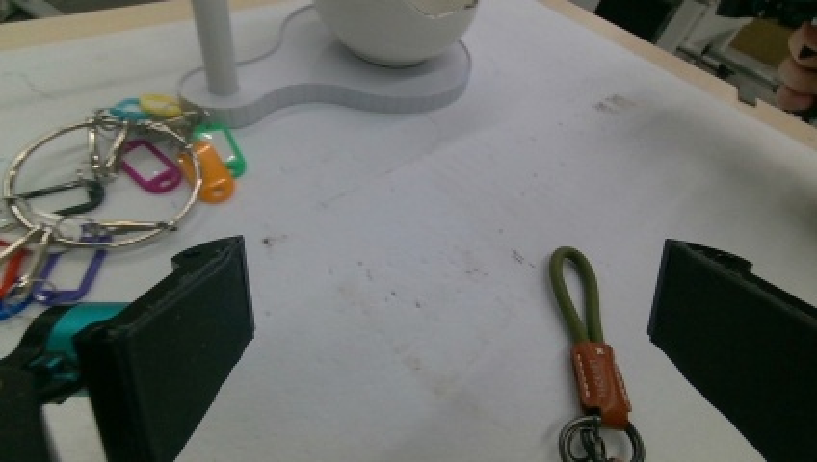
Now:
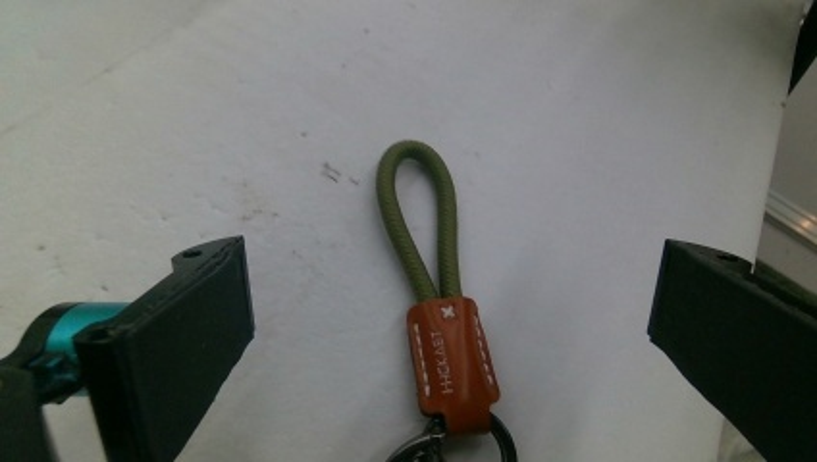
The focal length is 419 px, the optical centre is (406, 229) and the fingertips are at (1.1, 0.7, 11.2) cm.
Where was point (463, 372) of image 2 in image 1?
[610, 387]
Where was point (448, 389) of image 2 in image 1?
[602, 394]
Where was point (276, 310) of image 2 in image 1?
[488, 329]
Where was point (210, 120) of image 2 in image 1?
[446, 211]
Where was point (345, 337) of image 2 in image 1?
[530, 354]
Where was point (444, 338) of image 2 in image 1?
[598, 365]
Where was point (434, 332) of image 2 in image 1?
[591, 359]
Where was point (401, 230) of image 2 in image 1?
[566, 297]
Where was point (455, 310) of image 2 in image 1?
[604, 351]
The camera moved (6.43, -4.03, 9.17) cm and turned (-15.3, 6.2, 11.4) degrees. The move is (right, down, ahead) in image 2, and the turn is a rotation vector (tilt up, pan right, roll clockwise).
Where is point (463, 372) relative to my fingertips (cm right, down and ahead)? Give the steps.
In image 1: (610, 387)
Lens distortion: small
Corrected for the turn = (610, 387) rotated by (15.3, -6.2, -11.4) degrees = (562, 230)
Disparity in y = 230 − 372 = -142 px
Pixels from centre = 230 − 229 = 1 px
Depth = (focal length × move down − pixels from centre × move ahead) / disparity = (419 × (-4.03) − 1 × 9.17) / (-142) = (-1688.57 − 9.17) / (-142) = -1697.74 / (-142) = 12.0 cm
Right of the camera = (x − centre x) × depth / focal length = (463 − 406) × 12.0 / 419 = 1.6 cm
Down from the camera = (y − centre y) × depth / focal length = (372 − 229) × 12.0 / 419 = 4.1 cm
Offset = (right, down, depth) − fingertips = (1.6, 4.1, 12.0) − (1.1, 0.7, 11.2) = (0.5, 3.4, 0.8) cm
Between the fingers? no
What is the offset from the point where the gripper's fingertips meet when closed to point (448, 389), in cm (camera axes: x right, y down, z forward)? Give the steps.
In image 1: (602, 394)
Lens distortion: small
Corrected for the turn = (602, 394) rotated by (15.3, -6.2, -11.4) degrees = (556, 238)
Disparity in y = 238 − 389 = -151 px
Pixels from centre = 238 − 229 = 9 px
Depth = (focal length × move down − pixels from centre × move ahead) / disparity = (419 × (-4.03) − 9 × 9.17) / (-151) = (-1688.57 − 82.53) / (-151) = -1771.1 / (-151) = 11.7 cm
Right of the camera = (x − centre x) × depth / focal length = (448 − 406) × 11.7 / 419 = 1.2 cm
Down from the camera = (y − centre y) × depth / focal length = (389 − 229) × 11.7 / 419 = 4.5 cm
Offset = (right, down, depth) − fingertips = (1.2, 4.5, 11.7) − (1.1, 0.7, 11.2) = (0.1, 3.8, 0.5) cm
Between the fingers? no
